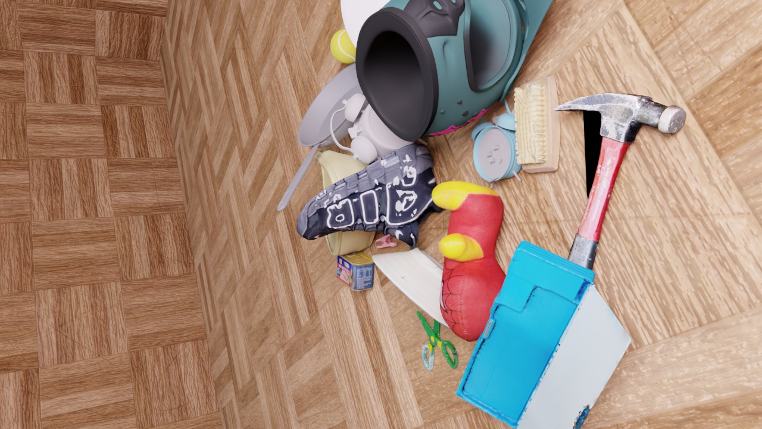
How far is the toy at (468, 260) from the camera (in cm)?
74.2
